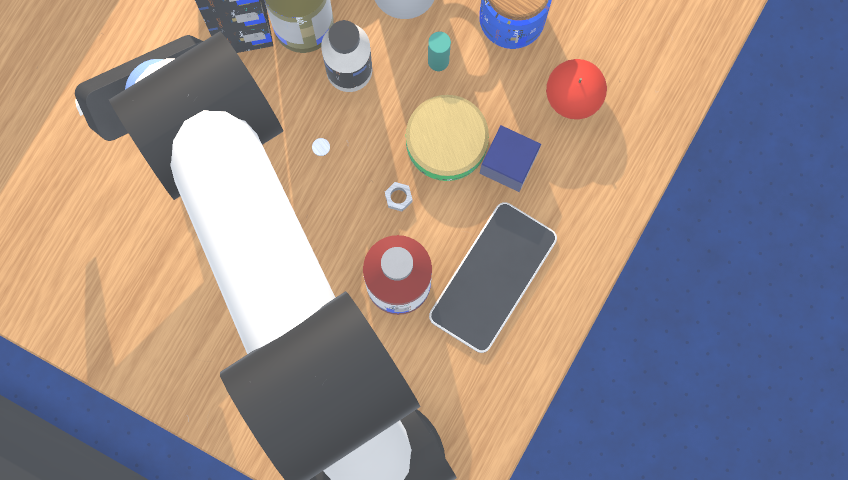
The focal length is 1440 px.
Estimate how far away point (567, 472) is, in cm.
211.5
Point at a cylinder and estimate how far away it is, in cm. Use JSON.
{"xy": [439, 51], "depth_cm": 144.7}
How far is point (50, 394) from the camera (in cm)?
212.8
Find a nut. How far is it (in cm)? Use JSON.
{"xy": [402, 188], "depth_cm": 147.8}
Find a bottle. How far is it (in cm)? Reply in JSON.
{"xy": [397, 274], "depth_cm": 133.6}
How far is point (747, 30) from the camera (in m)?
1.52
